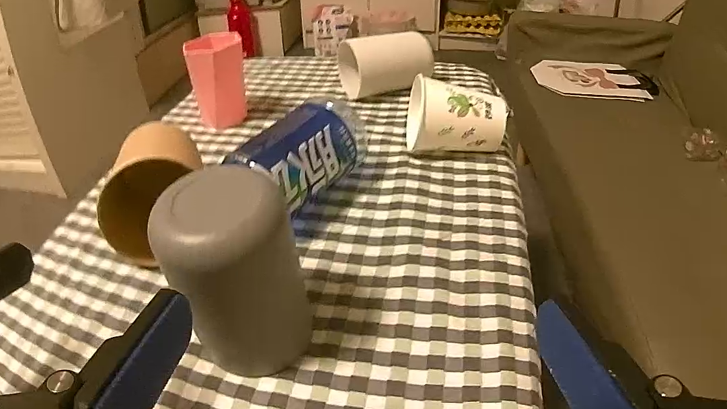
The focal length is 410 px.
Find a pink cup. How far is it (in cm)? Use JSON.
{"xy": [214, 58], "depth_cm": 38.7}
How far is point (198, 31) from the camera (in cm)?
203.2
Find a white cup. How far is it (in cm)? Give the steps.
Location: (446, 116)
Opposite edges: (452, 150), (461, 87)
Size in pixels = √((461 − 452)² + (150 − 87)²) = 64 px
True size ≈ 5.7 cm
Depth = focal length × true size / size in pixels = 410 × 5.7 / 64 = 36.5 cm
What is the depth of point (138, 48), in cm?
155.1
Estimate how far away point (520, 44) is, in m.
1.12
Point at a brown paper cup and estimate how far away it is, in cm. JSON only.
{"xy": [158, 152], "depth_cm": 25.1}
